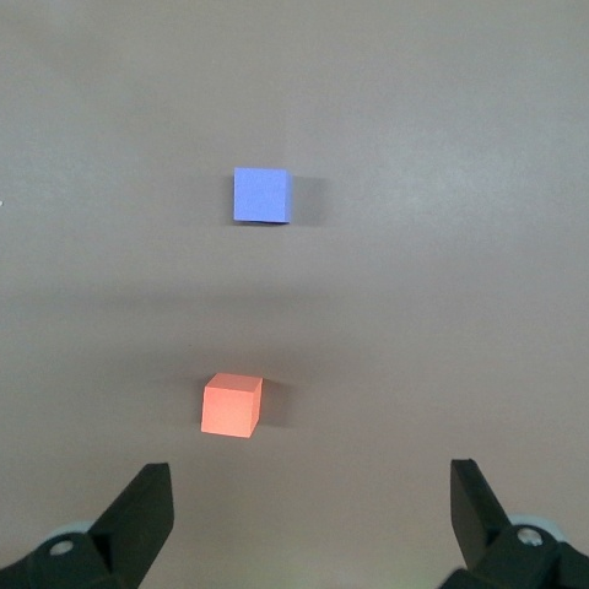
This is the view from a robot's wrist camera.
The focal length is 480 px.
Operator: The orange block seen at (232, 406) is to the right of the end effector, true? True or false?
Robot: false
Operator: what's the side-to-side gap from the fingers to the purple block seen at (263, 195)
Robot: left: 3.0 inches
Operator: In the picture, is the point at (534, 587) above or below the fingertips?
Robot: below
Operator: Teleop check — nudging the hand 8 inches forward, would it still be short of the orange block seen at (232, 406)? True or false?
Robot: true
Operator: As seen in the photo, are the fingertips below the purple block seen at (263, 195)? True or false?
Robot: true
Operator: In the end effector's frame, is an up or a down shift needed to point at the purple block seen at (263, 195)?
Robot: up
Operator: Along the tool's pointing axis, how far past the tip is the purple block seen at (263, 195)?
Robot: 15.8 inches
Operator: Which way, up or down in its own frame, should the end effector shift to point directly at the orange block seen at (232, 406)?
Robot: down
